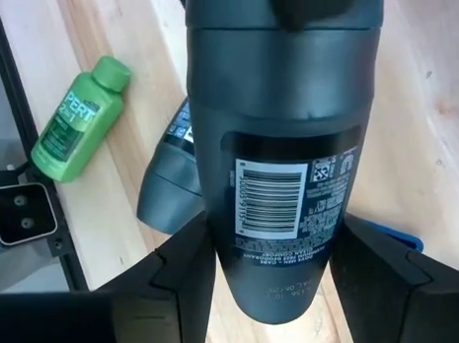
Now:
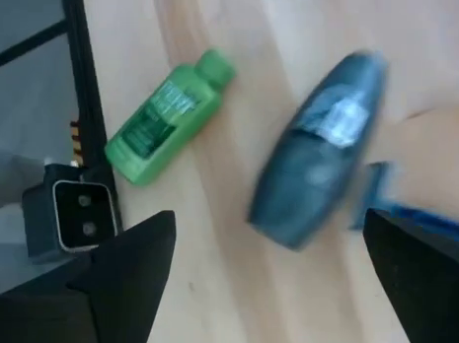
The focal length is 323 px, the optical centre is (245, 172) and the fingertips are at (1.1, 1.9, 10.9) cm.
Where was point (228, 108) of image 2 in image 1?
[131, 104]
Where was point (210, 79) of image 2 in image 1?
[104, 86]
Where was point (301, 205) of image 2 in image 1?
[172, 202]
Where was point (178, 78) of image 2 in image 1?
[78, 88]
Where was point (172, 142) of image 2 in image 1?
[84, 144]
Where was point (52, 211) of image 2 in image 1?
out of view
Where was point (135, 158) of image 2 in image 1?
[55, 161]
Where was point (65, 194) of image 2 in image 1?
[0, 198]
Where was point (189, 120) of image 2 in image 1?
[93, 125]
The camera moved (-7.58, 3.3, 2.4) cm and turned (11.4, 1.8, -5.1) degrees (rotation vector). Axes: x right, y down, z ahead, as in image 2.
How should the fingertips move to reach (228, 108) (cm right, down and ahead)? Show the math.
Match in image 1: (131, 104)
Lens distortion: small
With the camera's turn undone = (131, 104) rotated by (-11.4, -1.8, 5.1) degrees = (126, 159)
Disparity in x = 126 - 228 = -102 px
Pixels from centre = 126 - 245 = -119 px
Depth = (focal length × move right - pixels from centre × move ahead) / disparity = (323 × (-7.58) - (-119) × 2.4) / (-102) = (-2448.34 - (-285.6)) / (-102) = -2162.74 / (-102) = 21.2 cm
Right of the camera = (x - centre x) × depth / focal length = (228 - 245) × 21.2 / 323 = -1.1 cm
Down from the camera = (y - centre y) × depth / focal length = (108 - 172) × 21.2 / 323 = -4.2 cm
From the fingertips = (right, down, depth) - fingertips = (-1.1, -4.2, 21.2) - (1.1, 1.9, 10.9) = (-2.2, -6.1, 10.3) cm
Would the fingertips close on that exact spot? no
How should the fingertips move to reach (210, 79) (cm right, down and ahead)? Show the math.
Match in image 1: (104, 86)
Lens distortion: small
With the camera's turn undone = (104, 86) rotated by (-11.4, -1.8, 5.1) degrees = (102, 139)
Disparity in x = 102 - 210 = -108 px
Pixels from centre = 102 - 245 = -143 px
Depth = (focal length × move right - pixels from centre × move ahead) / disparity = (323 × (-7.58) - (-143) × 2.4) / (-108) = (-2448.34 - (-343.2)) / (-108) = -2105.14 / (-108) = 19.5 cm
Right of the camera = (x - centre x) × depth / focal length = (210 - 245) × 19.5 / 323 = -2.1 cm
Down from the camera = (y - centre y) × depth / focal length = (79 - 172) × 19.5 / 323 = -5.6 cm
From the fingertips = (right, down, depth) - fingertips = (-2.1, -5.6, 19.5) - (1.1, 1.9, 10.9) = (-3.2, -7.5, 8.6) cm
Would the fingertips close on that exact spot? no
